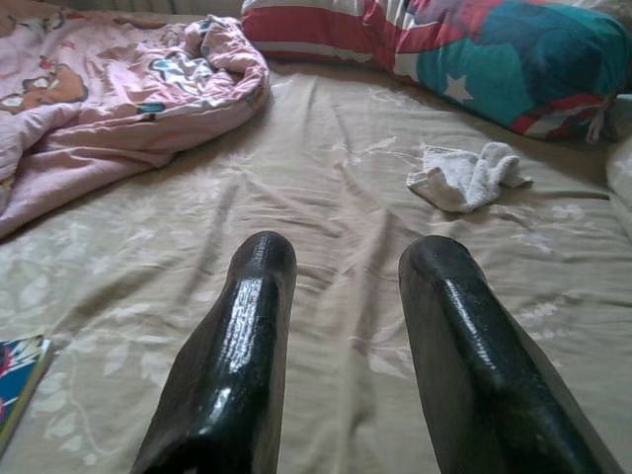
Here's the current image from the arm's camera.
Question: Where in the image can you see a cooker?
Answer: I can't find the cooker in this picture.

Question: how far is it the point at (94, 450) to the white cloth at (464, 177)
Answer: 0.483m.

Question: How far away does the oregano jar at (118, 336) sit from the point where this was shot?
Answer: I don't see an oregano jar.

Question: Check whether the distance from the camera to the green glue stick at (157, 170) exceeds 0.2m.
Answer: I don't see the green glue stick anywhere in the frame.

